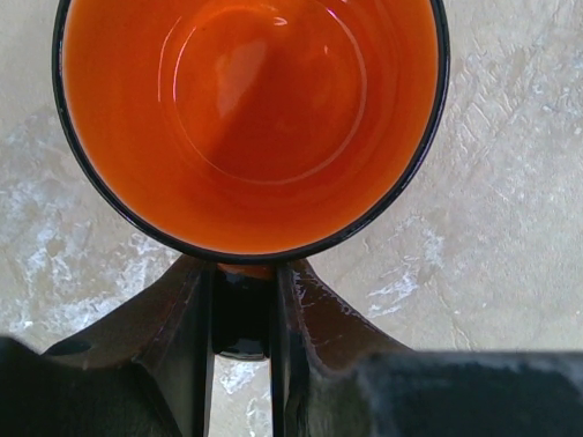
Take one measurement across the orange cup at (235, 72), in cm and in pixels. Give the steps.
Actual size ≈ 8.5 cm
Edge pixels: (53, 72), (447, 72)
Size in the image = 447 − 53 = 394 px
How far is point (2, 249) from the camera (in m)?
0.209
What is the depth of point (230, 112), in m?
0.155
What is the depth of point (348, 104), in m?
0.150
